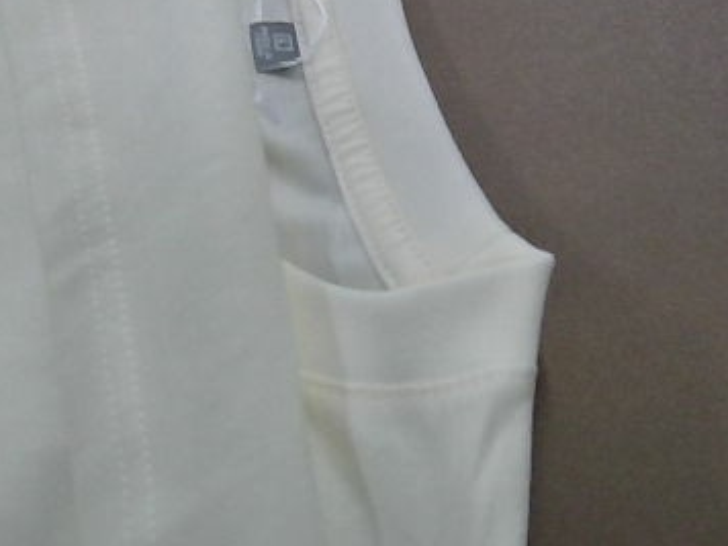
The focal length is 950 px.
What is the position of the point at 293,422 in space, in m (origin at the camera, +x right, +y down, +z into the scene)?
(-0.015, 0.031, 0.201)

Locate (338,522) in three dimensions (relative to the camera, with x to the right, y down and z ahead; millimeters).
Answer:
(-5, 50, 196)

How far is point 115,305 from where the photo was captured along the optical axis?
219mm

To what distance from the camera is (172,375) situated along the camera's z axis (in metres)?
0.210

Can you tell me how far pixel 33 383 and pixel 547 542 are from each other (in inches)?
4.63

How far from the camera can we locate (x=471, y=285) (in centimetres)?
20.0

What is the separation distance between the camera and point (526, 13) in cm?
22.6

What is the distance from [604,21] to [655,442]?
0.099 m

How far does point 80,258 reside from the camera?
0.227 metres

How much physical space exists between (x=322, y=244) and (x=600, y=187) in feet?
0.210

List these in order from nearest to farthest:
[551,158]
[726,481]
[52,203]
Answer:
[726,481]
[551,158]
[52,203]

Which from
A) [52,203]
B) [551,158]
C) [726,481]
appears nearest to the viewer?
[726,481]

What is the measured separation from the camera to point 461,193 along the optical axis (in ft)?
0.696

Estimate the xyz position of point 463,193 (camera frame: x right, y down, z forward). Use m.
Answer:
(0.022, -0.018, 0.212)

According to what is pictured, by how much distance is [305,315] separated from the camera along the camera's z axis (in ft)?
0.692

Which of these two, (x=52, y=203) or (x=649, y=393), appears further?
(x=52, y=203)

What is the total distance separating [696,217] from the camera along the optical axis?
0.658 feet

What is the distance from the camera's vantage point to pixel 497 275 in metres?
0.199

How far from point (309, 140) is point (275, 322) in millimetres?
45

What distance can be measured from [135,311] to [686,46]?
140 mm

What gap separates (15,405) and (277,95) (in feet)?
0.305

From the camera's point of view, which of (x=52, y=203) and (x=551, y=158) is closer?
(x=551, y=158)
